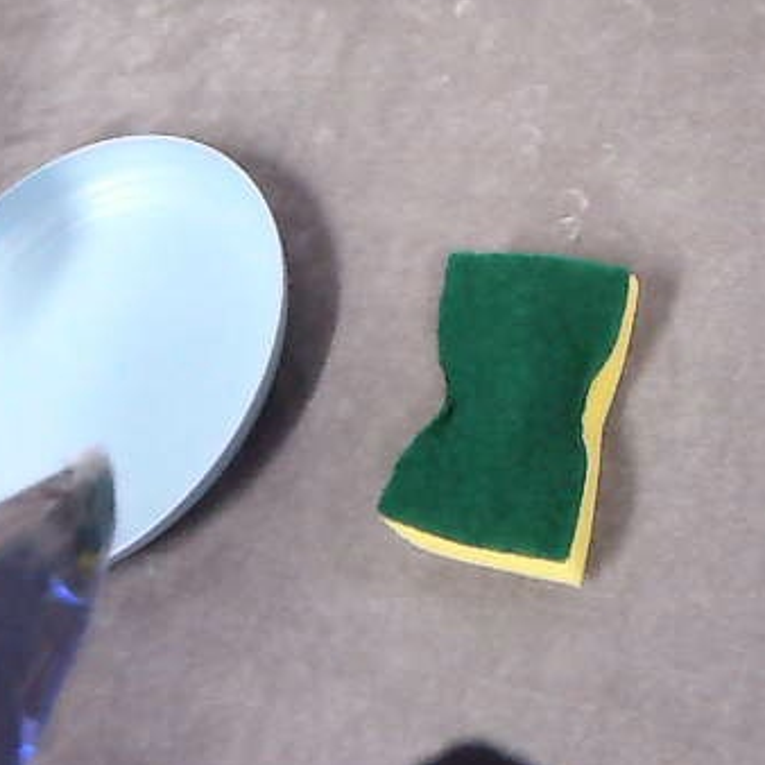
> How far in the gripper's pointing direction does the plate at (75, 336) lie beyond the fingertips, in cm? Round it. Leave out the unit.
29
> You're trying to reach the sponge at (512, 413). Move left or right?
right
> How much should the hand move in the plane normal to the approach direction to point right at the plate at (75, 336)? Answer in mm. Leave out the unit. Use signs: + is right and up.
[-166, -109]
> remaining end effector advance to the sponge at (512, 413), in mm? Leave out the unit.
174
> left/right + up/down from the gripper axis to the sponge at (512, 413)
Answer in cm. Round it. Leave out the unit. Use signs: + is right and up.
[2, -8]
